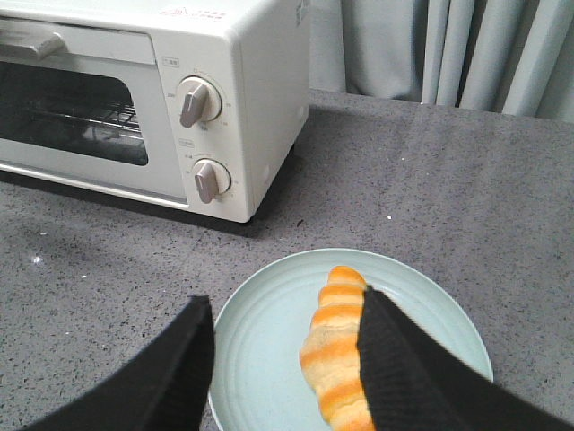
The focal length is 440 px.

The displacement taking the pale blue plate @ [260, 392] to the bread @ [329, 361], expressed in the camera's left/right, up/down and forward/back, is 5 centimeters right, 3 centimeters up and 2 centimeters back.
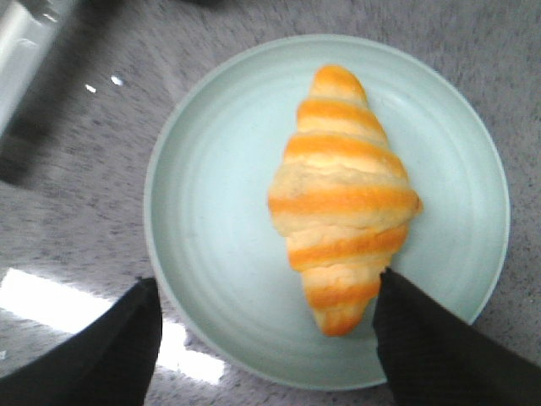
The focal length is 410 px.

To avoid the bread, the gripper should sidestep left.
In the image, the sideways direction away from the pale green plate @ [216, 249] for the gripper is right.
